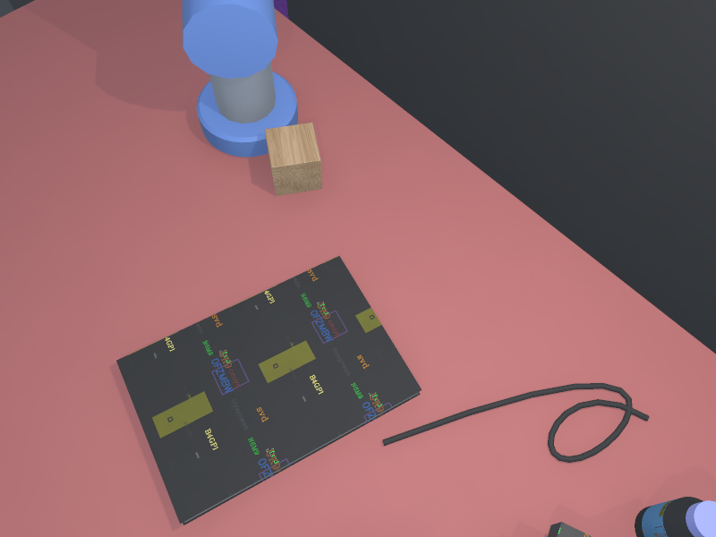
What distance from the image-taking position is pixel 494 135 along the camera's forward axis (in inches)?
39.99

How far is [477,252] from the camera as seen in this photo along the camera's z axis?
68.3 cm

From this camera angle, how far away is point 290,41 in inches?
32.72

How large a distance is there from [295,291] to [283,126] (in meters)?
0.193

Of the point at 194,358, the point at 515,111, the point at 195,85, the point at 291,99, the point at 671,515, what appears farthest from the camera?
the point at 515,111

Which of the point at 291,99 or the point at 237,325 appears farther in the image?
the point at 291,99

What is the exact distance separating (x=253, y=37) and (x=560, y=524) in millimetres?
523

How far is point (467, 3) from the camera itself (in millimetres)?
877

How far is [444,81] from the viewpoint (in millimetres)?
1026

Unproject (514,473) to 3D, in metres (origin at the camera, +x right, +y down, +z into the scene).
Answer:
(0.147, 0.193, 0.573)

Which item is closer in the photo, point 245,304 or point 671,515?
point 671,515

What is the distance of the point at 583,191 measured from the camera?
3.089ft

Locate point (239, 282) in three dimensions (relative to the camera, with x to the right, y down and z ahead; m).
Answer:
(-0.129, 0.015, 0.659)

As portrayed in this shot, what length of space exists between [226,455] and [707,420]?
1.537ft

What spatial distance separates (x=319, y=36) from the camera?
4.020 ft

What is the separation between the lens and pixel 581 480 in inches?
22.50

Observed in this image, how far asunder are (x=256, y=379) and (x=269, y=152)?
0.250 metres
